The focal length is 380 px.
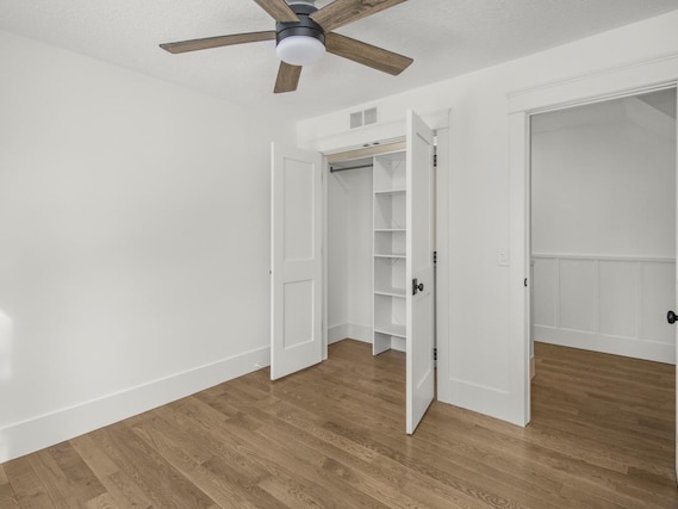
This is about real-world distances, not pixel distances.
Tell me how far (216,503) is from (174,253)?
72.2 inches

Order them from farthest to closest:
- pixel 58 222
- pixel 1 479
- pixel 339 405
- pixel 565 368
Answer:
1. pixel 565 368
2. pixel 339 405
3. pixel 58 222
4. pixel 1 479

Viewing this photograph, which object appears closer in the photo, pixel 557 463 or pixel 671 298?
pixel 557 463

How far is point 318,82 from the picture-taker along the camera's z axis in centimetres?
300

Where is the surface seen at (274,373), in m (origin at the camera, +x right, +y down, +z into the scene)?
(-0.57, 1.05, 3.37)

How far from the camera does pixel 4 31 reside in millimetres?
2190

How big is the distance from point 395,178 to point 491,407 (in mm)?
2444

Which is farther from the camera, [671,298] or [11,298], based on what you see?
[671,298]

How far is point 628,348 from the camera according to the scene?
12.9ft

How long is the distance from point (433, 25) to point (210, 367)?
9.87 feet

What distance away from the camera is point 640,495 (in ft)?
6.18

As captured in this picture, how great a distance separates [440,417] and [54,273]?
9.04ft

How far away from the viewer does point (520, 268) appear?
2628 millimetres

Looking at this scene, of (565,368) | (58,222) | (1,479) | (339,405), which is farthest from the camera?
(565,368)

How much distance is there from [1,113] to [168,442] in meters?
2.20

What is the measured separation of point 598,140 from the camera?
4.14 meters

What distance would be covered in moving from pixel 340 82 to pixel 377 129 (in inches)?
21.8

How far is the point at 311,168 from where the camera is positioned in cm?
371

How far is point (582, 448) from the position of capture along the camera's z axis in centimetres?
230

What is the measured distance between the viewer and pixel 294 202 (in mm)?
3557

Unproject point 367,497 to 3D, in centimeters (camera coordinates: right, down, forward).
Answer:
(14, 120, 188)

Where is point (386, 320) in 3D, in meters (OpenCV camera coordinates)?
(0.53, 0.73, 4.29)

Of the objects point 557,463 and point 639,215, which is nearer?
point 557,463
